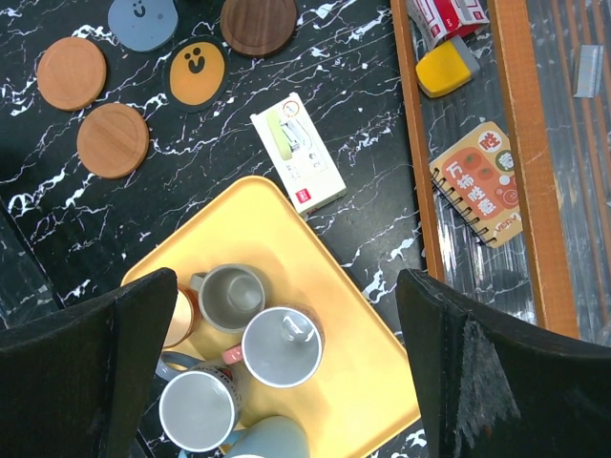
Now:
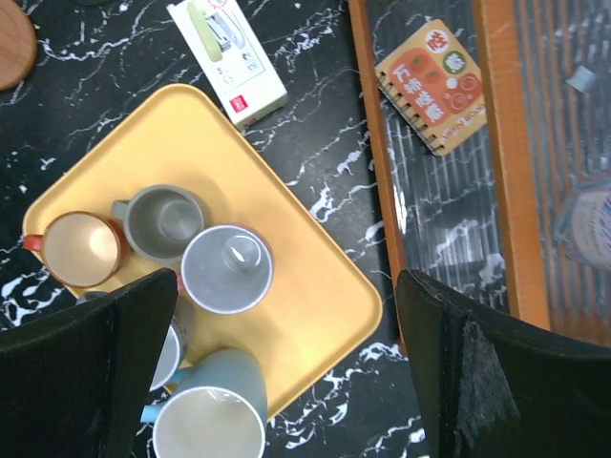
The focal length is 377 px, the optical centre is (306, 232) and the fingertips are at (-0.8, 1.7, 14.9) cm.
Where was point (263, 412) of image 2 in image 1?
out of view
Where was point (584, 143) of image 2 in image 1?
out of view
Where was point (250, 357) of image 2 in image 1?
[299, 427]
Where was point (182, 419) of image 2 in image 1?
out of view
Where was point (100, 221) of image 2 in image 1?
[179, 291]
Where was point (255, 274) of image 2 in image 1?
[308, 350]
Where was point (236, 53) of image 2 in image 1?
[303, 153]
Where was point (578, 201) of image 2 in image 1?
out of view
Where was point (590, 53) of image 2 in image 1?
out of view
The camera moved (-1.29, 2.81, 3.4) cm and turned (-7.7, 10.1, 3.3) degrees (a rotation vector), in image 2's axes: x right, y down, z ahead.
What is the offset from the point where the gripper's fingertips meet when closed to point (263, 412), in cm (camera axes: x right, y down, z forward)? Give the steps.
Match in image 1: out of view, so can't triangulate
Depth: about 29.2 cm
Right of the camera = (x - centre x) * depth / focal length = (263 - 306) * 29.2 / 377 = -3.3 cm
Down from the camera = (y - centre y) * depth / focal length = (412 - 232) * 29.2 / 377 = 13.9 cm
Offset = (right, down, depth) - fingertips = (-3.3, 13.9, 29.2) - (-0.8, 1.7, 14.9) = (-2.5, 12.2, 14.3) cm
Between the fingers? no
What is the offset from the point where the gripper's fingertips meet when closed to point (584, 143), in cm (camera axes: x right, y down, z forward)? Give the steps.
Match in image 1: out of view, so can't triangulate
Depth: about 21.6 cm
Right of the camera: about 16.2 cm
Down from the camera: about -5.2 cm
Offset = (right, down, depth) - fingertips = (16.2, -5.2, 21.6) - (-0.8, 1.7, 14.9) = (17.0, -6.9, 6.7) cm
Between the fingers? no
